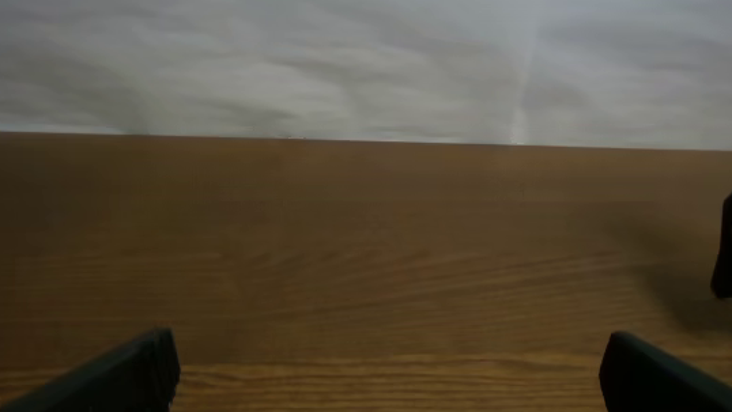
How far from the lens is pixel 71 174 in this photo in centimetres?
52.1

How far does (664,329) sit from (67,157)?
2.189ft

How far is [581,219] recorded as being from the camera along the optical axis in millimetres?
482

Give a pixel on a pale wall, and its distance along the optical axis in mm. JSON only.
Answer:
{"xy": [298, 31], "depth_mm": 564}

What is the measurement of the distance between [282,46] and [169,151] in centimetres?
20.1

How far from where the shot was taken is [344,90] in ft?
2.00

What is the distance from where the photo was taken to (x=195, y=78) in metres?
0.59

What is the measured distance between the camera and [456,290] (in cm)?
37.6

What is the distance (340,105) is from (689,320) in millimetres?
466

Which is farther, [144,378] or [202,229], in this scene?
[202,229]

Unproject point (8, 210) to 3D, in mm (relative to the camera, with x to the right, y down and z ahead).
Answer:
(-356, 4, 452)

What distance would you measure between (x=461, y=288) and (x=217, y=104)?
42.5 centimetres

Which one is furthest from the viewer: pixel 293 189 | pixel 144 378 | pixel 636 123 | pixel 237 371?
pixel 636 123

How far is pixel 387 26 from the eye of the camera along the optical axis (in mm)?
565

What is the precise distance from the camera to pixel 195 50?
0.57m

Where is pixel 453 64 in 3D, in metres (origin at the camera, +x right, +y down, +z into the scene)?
(0.120, -0.193, 0.593)

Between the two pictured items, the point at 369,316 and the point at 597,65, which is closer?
the point at 369,316

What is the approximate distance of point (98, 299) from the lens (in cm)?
35.2
